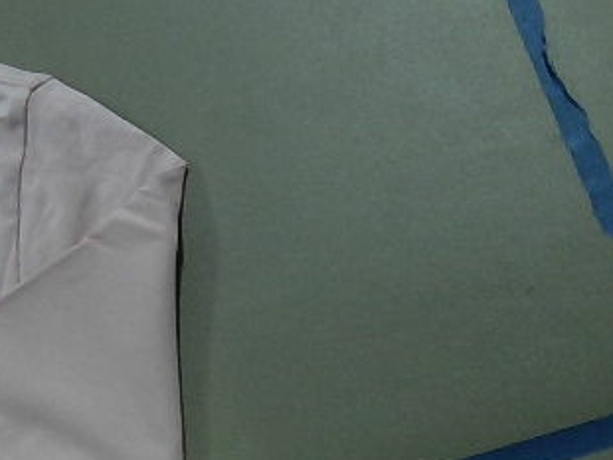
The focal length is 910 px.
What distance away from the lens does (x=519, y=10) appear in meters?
0.348

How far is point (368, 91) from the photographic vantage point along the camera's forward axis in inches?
13.83

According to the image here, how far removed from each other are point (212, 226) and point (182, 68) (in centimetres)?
6.8

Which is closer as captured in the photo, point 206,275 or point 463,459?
point 463,459

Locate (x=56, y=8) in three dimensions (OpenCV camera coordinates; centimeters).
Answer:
(-10.7, -9.5, 38.9)

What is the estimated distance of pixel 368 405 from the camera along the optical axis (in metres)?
0.321

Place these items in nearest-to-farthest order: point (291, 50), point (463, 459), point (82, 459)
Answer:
point (463, 459), point (82, 459), point (291, 50)

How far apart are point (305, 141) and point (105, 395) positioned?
0.123 meters

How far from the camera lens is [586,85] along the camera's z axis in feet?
1.103

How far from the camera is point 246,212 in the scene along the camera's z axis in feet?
1.145

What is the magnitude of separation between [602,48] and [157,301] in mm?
183

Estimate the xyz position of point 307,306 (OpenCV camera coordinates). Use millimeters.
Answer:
(0, 28, 335)

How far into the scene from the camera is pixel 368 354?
326mm

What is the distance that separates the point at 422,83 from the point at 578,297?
0.095 meters

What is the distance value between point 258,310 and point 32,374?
0.093 metres

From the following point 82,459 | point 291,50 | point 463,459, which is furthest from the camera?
point 291,50

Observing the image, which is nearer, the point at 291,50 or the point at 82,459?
the point at 82,459

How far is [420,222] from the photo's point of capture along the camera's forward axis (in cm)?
33.5

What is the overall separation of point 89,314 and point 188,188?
0.206 ft

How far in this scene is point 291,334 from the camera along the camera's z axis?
33.3 cm

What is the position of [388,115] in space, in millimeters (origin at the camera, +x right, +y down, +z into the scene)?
(30, -42, 348)

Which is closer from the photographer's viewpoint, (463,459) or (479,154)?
(463,459)

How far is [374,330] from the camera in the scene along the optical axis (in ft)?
1.076
